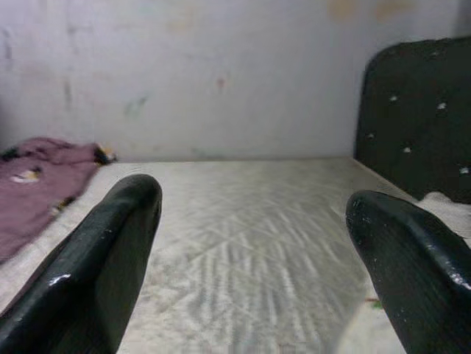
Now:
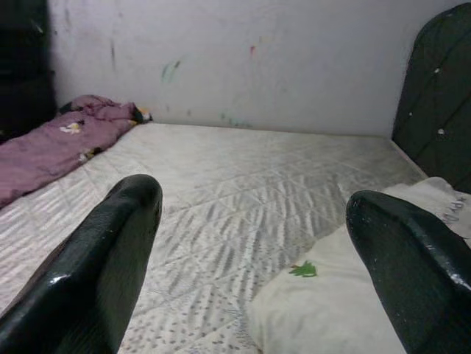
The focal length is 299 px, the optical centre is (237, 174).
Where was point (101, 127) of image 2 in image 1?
[63, 173]
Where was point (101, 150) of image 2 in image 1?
[72, 199]
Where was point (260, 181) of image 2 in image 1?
[260, 213]
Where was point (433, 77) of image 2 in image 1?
[390, 103]
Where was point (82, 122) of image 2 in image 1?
[38, 169]
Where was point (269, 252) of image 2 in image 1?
[310, 287]
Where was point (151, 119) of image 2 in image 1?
[116, 159]
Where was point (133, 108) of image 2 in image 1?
[96, 149]
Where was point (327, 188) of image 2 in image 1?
[325, 212]
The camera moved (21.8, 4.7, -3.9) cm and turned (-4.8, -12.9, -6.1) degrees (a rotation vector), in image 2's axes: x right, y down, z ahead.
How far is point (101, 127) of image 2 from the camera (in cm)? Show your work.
In image 1: (63, 173)
Lens distortion: small
Corrected for the turn = (63, 173) rotated by (4.8, 12.9, 6.1) degrees = (145, 136)
Disparity in x = 145 - 101 = 44 px
Pixels from centre = 145 - 237 = -92 px
Depth = (focal length * move right - pixels from centre * move ahead) / disparity = (299 * 21.8 - (-92) * (-3.9)) / 44 = (6518.2 - 358.8) / 44 = 6159.4 / 44 = 140.0 cm
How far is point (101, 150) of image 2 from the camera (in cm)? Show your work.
In image 1: (72, 199)
Lens distortion: small
Corrected for the turn = (72, 199) rotated by (4.8, 12.9, 6.1) degrees = (151, 160)
Disparity in x = 151 - 101 = 50 px
Pixels from centre = 151 - 237 = -86 px
Depth = (focal length * move right - pixels from centre * move ahead) / disparity = (299 * 21.8 - (-86) * (-3.9)) / 50 = (6518.2 - 335.4) / 50 = 6182.8 / 50 = 123.7 cm
